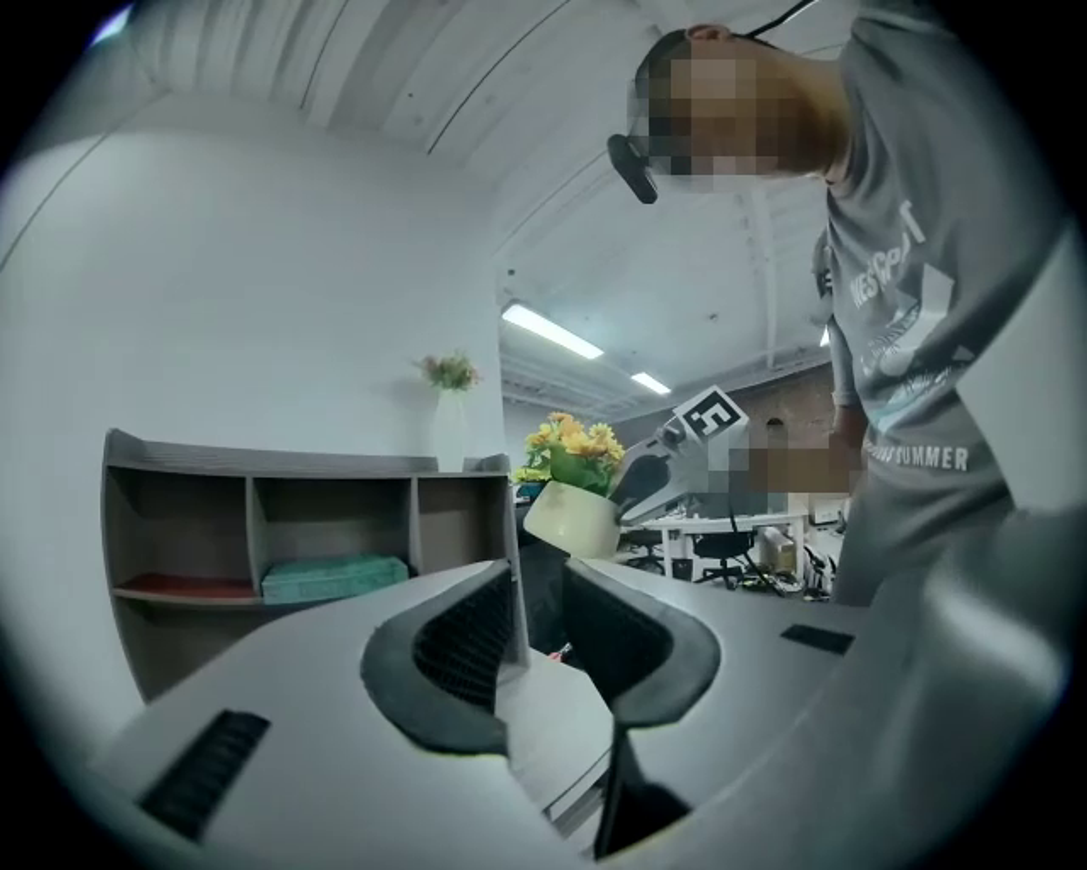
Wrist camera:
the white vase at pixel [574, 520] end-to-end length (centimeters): 11.1
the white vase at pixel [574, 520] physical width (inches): 3.0
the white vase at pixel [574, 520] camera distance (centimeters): 28.3
